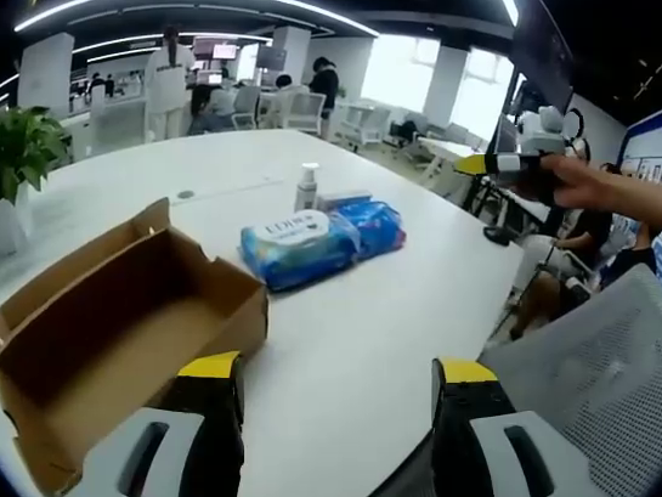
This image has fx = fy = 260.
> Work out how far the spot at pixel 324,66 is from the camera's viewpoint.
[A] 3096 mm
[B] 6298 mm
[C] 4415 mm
A
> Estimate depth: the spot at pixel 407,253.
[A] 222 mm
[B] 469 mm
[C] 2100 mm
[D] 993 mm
B
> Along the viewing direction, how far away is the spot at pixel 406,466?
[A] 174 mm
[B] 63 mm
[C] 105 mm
A
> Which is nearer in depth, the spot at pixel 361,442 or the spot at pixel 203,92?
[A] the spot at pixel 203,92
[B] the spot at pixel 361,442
B
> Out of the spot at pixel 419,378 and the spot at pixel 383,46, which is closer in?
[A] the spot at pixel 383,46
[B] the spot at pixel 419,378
B
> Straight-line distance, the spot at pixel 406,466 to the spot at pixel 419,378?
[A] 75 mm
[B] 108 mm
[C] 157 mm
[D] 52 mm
B
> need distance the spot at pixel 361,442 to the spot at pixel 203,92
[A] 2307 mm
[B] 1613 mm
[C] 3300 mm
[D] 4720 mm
C
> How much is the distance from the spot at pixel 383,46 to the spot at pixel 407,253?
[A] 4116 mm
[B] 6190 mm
B
